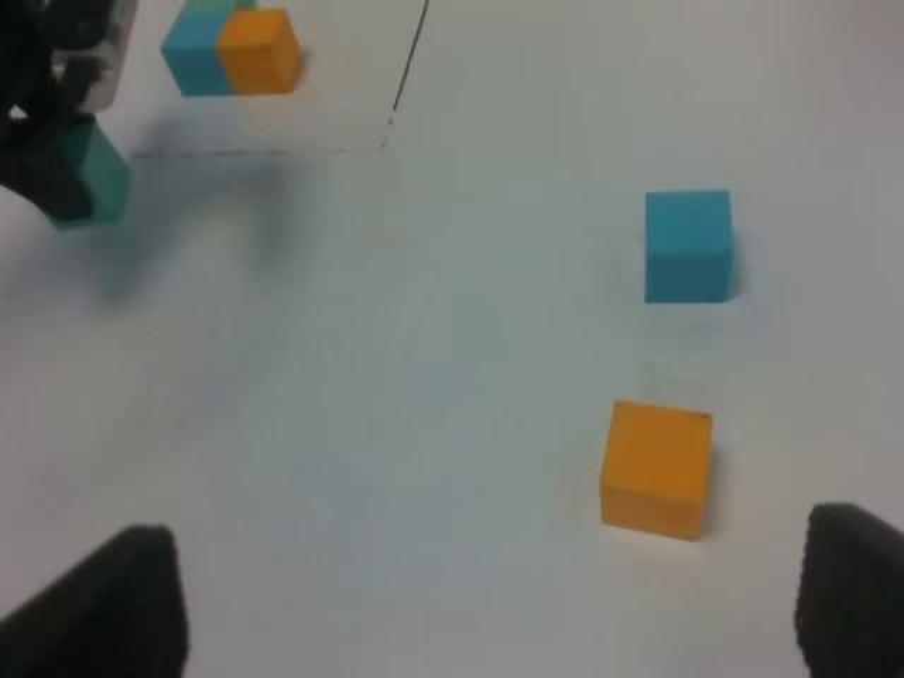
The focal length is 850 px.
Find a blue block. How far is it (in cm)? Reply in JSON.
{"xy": [688, 225], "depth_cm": 41.5}
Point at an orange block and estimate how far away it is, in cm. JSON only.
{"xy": [657, 451], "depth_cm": 34.9}
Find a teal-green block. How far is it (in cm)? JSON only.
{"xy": [89, 151], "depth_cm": 42.1}
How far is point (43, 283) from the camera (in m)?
0.529
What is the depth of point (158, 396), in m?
0.459
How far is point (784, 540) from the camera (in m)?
0.355
